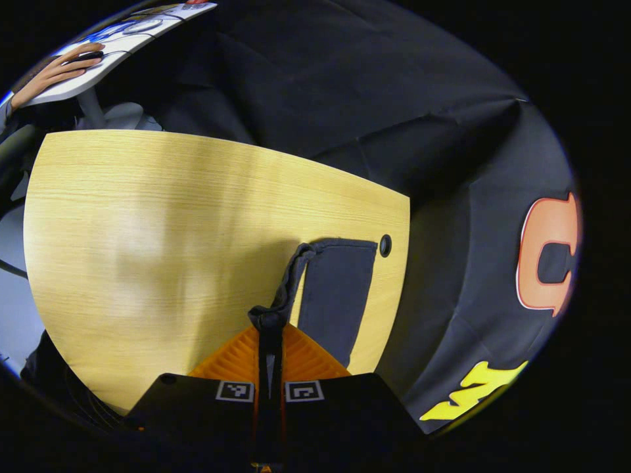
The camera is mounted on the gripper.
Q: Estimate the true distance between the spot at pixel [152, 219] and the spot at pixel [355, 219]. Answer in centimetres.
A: 32.8
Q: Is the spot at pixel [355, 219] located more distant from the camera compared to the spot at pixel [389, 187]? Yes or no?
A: No.
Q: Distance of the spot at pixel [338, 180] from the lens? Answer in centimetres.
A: 35.5
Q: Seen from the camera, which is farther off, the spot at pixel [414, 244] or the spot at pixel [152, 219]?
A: spot at pixel [414, 244]
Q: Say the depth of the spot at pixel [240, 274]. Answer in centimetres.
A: 25.2
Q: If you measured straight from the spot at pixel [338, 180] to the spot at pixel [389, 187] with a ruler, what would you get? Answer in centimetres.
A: 35.5
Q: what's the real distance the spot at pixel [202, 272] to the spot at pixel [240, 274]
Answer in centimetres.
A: 5.1
